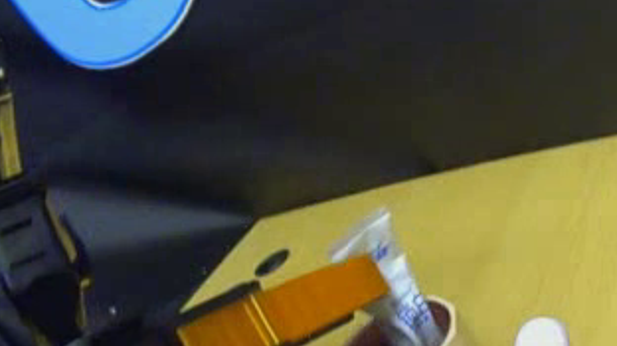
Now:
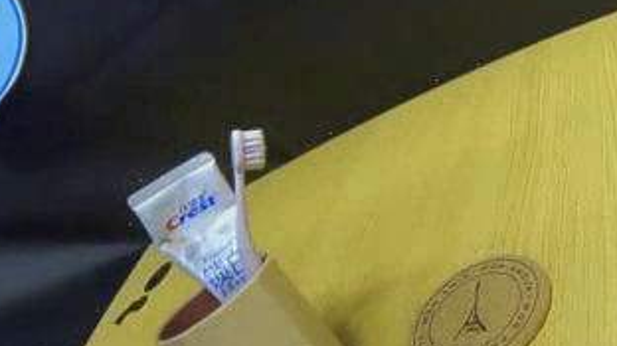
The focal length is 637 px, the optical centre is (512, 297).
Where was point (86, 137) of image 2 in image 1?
[231, 109]
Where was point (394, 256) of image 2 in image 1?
[580, 318]
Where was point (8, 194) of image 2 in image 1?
[126, 146]
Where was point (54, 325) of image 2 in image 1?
[138, 282]
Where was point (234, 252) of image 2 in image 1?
moved
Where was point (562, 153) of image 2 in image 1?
out of view
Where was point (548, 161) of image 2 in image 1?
out of view
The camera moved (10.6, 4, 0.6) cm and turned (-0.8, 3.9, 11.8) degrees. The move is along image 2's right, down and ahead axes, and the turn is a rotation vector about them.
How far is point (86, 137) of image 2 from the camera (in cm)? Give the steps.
Match in image 1: (231, 109)
Lens distortion: too large to triangulate
Depth by eye ≈ 65.3 cm
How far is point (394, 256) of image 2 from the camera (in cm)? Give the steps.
Match in image 1: (580, 318)
Lens distortion: too large to triangulate
Depth by eye ≈ 44.1 cm
